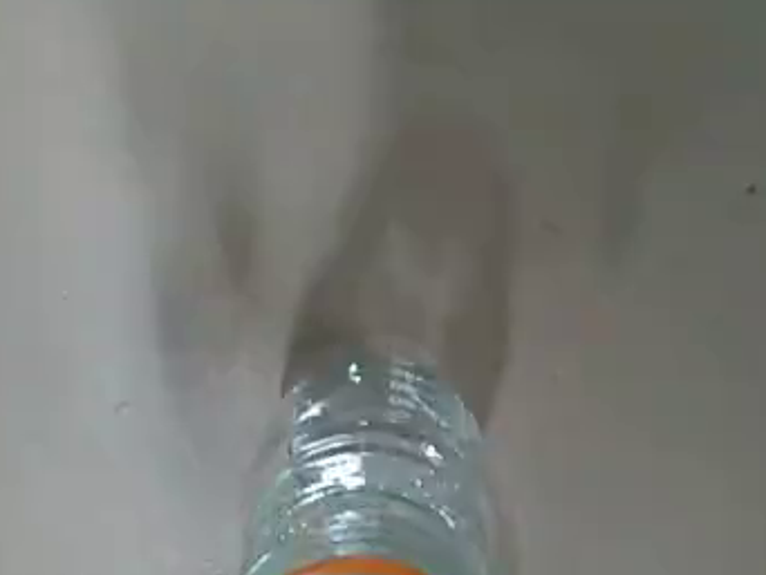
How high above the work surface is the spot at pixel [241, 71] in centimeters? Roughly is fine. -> 0
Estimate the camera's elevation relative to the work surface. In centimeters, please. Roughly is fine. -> 22
